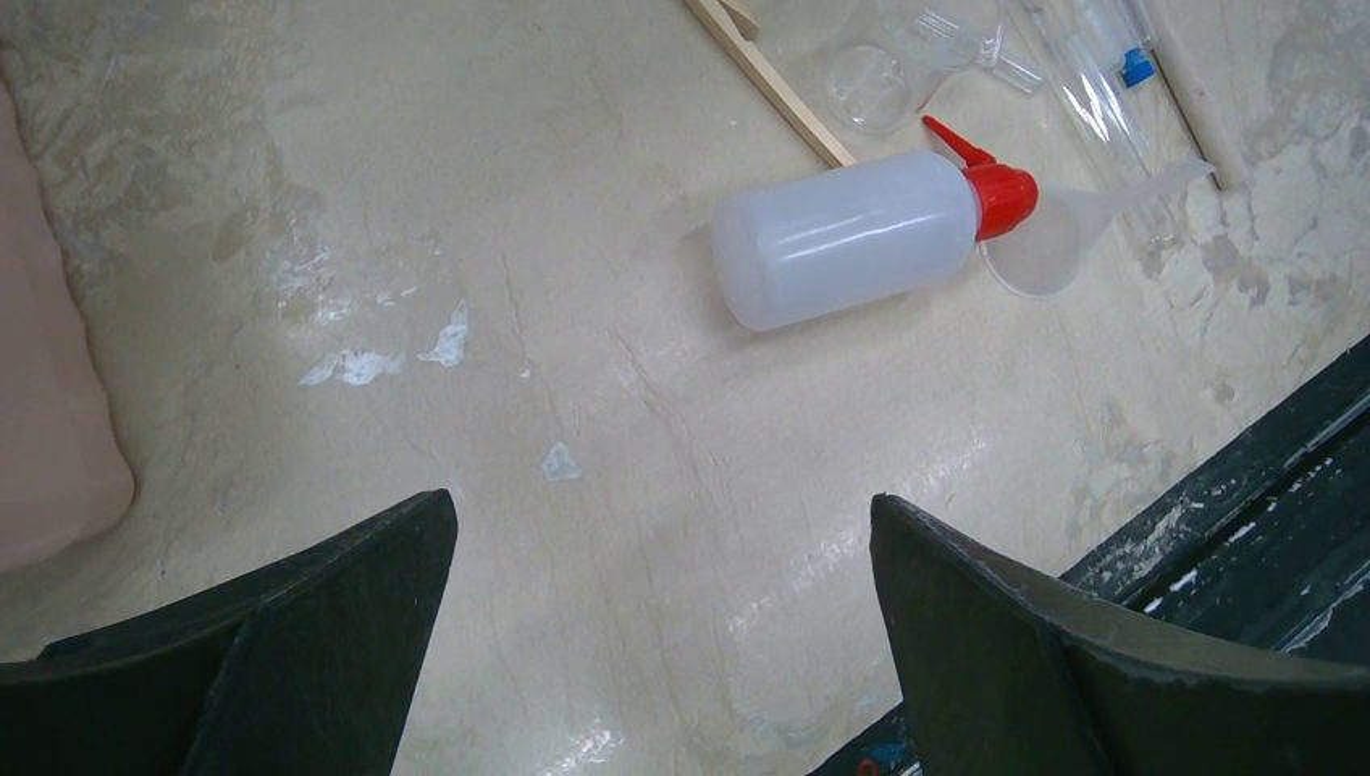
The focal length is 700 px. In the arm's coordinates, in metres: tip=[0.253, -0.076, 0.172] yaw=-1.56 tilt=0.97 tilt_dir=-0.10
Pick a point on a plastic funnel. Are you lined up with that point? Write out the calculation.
Plastic funnel: pixel (1034, 257)
Where the gripper would land, going straight down: (613, 489)
Error right in the picture ≈ 0.213 m
Error up in the picture ≈ 0.119 m
Picture right, in the arm's axes = (cos(yaw), sin(yaw)) = (cos(-1.56), sin(-1.56)) = (0.011, -1.000)
Picture up, in the arm's axes = (-sin(yaw), cos(yaw)) = (1.000, 0.011)
Move = error right · picture right + error up · picture up = 0.213 · (0.011, -1.000) + 0.119 · (1.000, 0.011) = (0.121, -0.212) m
Goal = tip + move = (0.253, -0.076) + (0.121, -0.212) = (0.374, -0.288) m
Distance to move = √(0.121² + (-0.212)²) = 0.244 m
Lined up (within 0.02 m)? 0.244 ≥ 0.02, so no
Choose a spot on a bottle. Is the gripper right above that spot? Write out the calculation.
Bottle: pixel (834, 241)
Where the gripper would land, going straight down: (613, 489)
Error right in the picture ≈ 0.082 m
Error up in the picture ≈ 0.099 m
Picture right, in the arm's axes = (cos(yaw), sin(yaw)) = (cos(-1.56), sin(-1.56)) = (0.011, -1.000)
Picture up, in the arm's axes = (-sin(yaw), cos(yaw)) = (1.000, 0.011)
Move = error right · picture right + error up · picture up = 0.082 · (0.011, -1.000) + 0.099 · (1.000, 0.011) = (0.100, -0.081) m
Goal = tip + move = (0.253, -0.076) + (0.100, -0.081) = (0.353, -0.157) m
Distance to move = √(0.100² + (-0.081)²) = 0.129 m
Lined up (within 0.02 m)? 0.129 ≥ 0.02, so no
